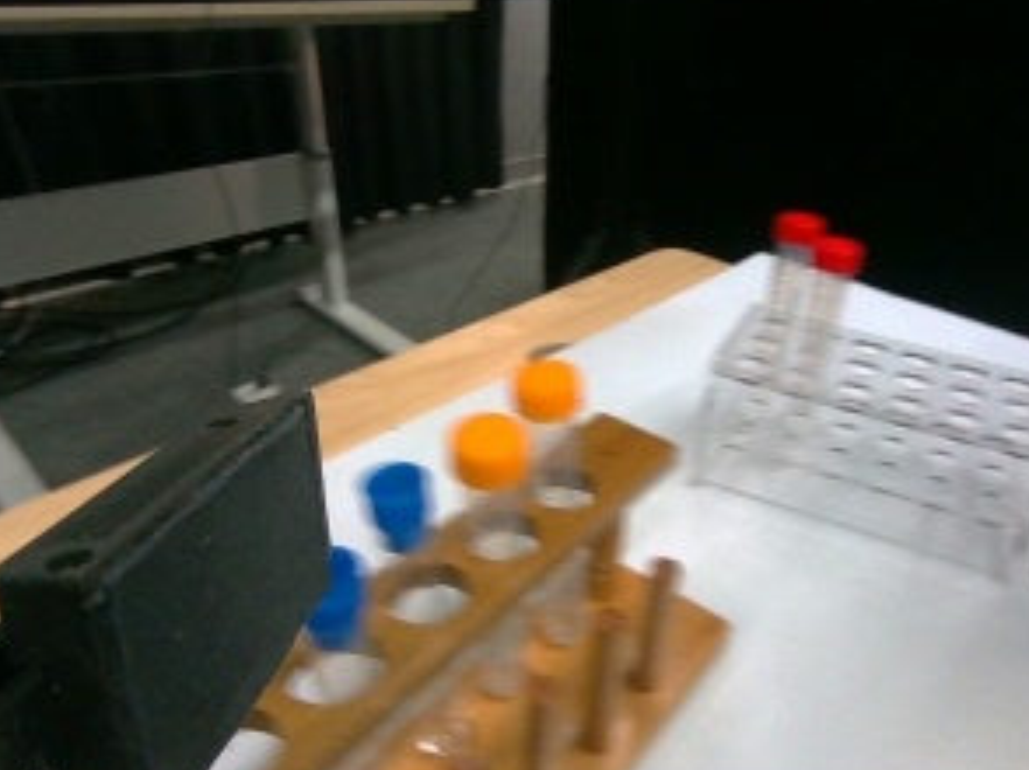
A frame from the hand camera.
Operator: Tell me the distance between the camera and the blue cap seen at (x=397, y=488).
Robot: 0.187 m
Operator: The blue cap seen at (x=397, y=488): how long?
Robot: 0.022 m
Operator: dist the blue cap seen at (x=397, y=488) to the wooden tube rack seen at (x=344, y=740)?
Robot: 0.058 m
